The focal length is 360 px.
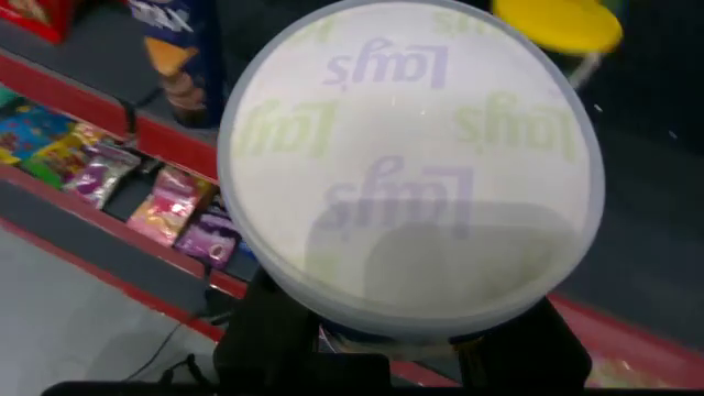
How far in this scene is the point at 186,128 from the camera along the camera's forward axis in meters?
0.376

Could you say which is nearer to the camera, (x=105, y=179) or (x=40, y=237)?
(x=105, y=179)

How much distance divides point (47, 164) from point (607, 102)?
1.057 metres

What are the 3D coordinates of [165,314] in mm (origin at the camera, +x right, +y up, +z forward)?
(-528, -319, 1031)

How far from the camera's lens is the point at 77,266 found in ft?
3.546

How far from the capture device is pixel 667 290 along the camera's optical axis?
0.343 meters

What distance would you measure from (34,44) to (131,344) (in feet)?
2.958

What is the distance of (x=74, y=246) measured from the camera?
3.585ft

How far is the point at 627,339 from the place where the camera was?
1.090 feet

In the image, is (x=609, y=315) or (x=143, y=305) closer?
(x=609, y=315)

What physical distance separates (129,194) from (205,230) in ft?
0.681

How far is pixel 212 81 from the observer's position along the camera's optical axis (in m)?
0.357

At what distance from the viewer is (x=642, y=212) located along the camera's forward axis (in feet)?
1.279

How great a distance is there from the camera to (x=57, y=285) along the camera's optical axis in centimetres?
112.1

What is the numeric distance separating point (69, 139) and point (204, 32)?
0.746 m

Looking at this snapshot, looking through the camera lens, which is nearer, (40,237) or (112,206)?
(112,206)

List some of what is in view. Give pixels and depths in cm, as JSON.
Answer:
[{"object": "matching blue chip can", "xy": [171, 55], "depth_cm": 31.3}]

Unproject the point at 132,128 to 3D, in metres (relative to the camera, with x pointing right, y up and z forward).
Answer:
(-0.237, 0.080, 0.392)
